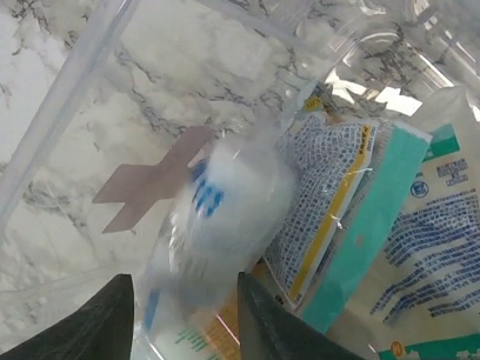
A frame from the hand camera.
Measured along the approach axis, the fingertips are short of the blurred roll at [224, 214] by 1.0 inches.
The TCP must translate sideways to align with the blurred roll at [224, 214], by 0.5 inches to the right.
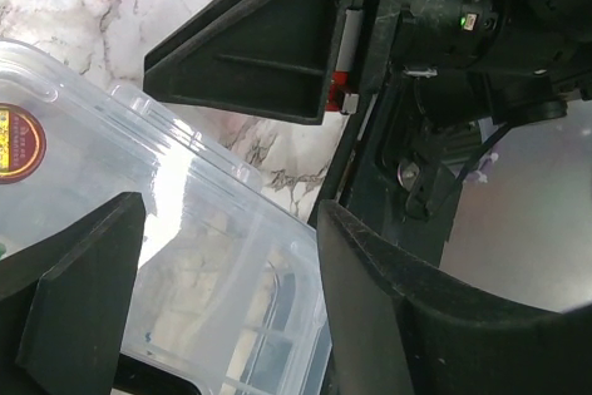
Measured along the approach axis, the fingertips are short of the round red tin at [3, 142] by 0.5 inches.
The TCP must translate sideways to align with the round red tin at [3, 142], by 2.5 inches to the left.
